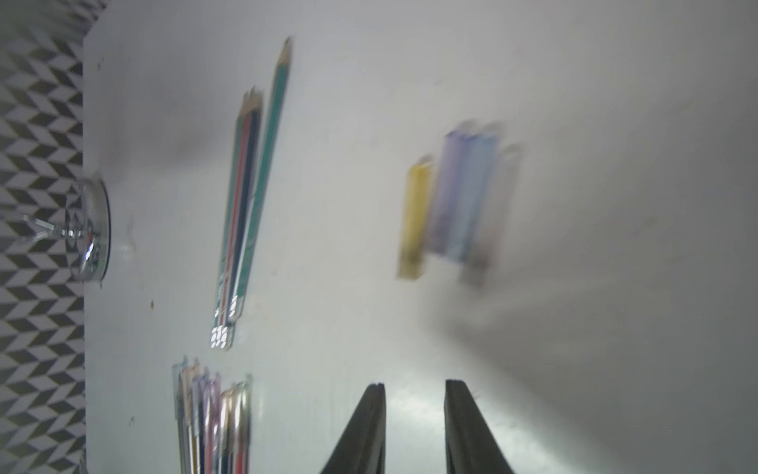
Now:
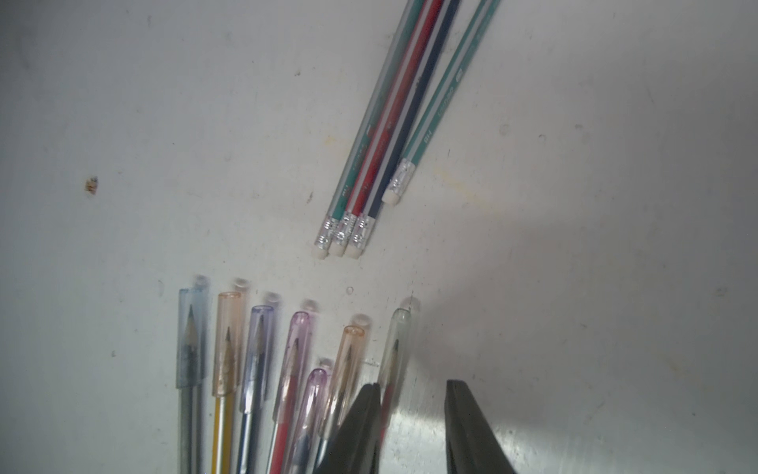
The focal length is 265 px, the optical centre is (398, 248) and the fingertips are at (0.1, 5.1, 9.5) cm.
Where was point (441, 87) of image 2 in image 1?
[246, 250]
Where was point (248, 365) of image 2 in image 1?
[195, 409]
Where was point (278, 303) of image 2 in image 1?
[208, 373]
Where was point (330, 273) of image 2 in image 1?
[222, 358]
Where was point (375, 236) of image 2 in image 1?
[234, 337]
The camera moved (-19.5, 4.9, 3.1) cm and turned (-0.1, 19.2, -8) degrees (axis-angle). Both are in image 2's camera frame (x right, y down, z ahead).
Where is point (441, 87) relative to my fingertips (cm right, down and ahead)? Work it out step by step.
Same point in image 1: (246, 250)
Lens distortion: small
Without the rotation = (246, 250) rotated by (0.1, -19.2, 8) degrees = (95, 215)
Disparity in x = 95 - 441 = -346 px
Pixels from centre = 95 - 398 = -303 px
Depth = (focal length * move right - pixels from centre * move ahead) / disparity = (265 * (-19.5) - (-303) * 3.1) / (-346) = (-5167.5 - (-939.3)) / (-346) = -4228.2 / (-346) = 12.2 cm
Right of the camera ~ 2.0 cm
Down from the camera ~ -6.9 cm
From the fingertips = (right, down, depth) - fingertips = (2.0, -6.9, 12.2) - (0.1, 5.1, 9.5) = (1.9, -12.0, 2.7) cm
Would closing now pinch that exact spot? no
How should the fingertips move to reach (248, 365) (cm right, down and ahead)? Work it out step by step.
Same point in image 1: (195, 409)
Lens distortion: small
Without the rotation = (195, 409) rotated by (0.1, -19.2, 8) degrees = (-41, 432)
Disparity in x = -41 - 248 = -289 px
Pixels from centre = -41 - 398 = -439 px
Depth = (focal length * move right - pixels from centre * move ahead) / disparity = (265 * (-19.5) - (-439) * 3.1) / (-289) = (-5167.5 - (-1360.9)) / (-289) = -3806.6 / (-289) = 13.2 cm
Right of the camera ~ -7.6 cm
Down from the camera ~ 5.5 cm
From the fingertips = (right, down, depth) - fingertips = (-7.6, 5.5, 13.2) - (0.1, 5.1, 9.5) = (-7.7, 0.4, 3.7) cm
Would closing now pinch that exact spot? no
